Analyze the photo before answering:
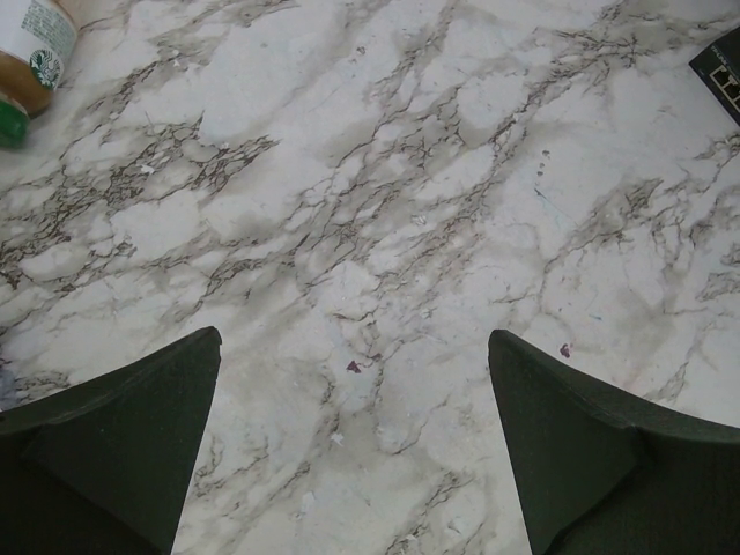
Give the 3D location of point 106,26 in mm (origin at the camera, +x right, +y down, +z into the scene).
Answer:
(-196, -189, 329)

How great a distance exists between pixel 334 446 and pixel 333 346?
64 mm

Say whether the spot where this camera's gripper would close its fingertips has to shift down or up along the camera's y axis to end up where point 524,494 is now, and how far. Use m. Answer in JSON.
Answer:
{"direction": "down", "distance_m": 0.035}

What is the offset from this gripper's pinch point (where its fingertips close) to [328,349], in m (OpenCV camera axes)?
(-0.023, 0.025, 0.152)

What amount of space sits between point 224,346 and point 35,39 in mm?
221

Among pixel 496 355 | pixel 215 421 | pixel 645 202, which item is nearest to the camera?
pixel 496 355

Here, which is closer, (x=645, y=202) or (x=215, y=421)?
(x=215, y=421)

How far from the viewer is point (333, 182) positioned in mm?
327

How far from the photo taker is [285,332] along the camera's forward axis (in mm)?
300

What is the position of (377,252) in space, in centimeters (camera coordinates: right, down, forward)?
(0.3, -2.1, 32.0)

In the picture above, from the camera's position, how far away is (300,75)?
34.2 centimetres

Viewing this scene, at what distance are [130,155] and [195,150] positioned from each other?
44 mm

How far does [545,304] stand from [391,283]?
11.4cm

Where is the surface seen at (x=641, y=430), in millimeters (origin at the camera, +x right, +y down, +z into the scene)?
(40, 22, 67)

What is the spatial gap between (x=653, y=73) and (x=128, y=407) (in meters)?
0.466

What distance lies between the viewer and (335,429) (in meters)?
0.291

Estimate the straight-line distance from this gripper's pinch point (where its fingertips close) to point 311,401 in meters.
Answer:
0.158

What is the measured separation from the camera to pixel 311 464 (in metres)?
0.284

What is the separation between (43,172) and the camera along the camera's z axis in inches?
11.82

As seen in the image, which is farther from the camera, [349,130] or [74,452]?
[349,130]

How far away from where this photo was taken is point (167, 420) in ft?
0.366

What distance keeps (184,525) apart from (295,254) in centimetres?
18.0

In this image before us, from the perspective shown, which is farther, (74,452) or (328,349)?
(328,349)

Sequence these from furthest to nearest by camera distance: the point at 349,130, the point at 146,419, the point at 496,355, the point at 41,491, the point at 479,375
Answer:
the point at 349,130
the point at 479,375
the point at 496,355
the point at 146,419
the point at 41,491

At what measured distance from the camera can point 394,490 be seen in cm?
28.8

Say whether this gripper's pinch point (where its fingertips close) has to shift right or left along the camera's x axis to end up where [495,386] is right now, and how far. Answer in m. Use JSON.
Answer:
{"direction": "right", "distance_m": 0.045}

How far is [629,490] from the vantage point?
68 millimetres
